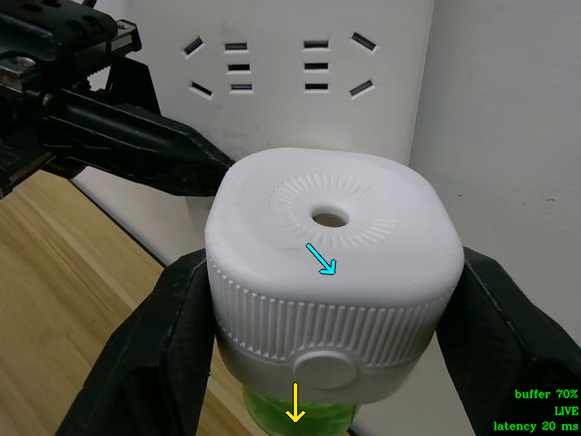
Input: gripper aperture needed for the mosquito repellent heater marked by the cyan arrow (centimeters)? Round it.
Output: 5
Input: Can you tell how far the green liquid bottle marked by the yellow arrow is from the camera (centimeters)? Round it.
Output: 10
